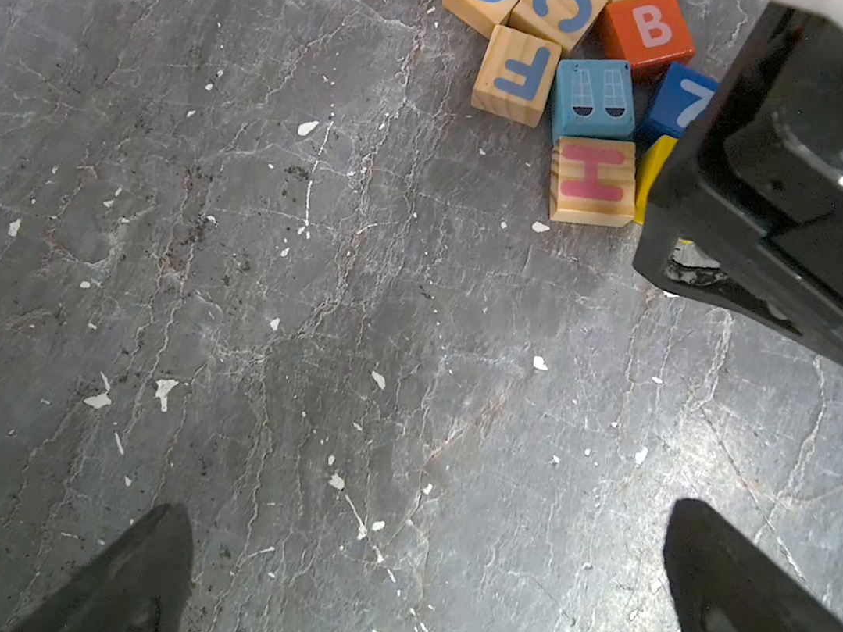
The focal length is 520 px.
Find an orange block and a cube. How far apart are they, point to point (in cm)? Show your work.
Orange block: pixel (645, 34), depth ≈ 21.8 cm
Cube: pixel (594, 83), depth ≈ 20.8 cm
Difference across the image ≈ 3.2 cm
Depth difference = 21.8 − 20.8 = 1.0 cm
Total distance = √(difference across the image² + depth difference²) = √(3.2² + 1.0²) = 3.4 cm
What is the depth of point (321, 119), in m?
0.22
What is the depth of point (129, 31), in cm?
23.2
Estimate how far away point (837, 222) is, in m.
0.09
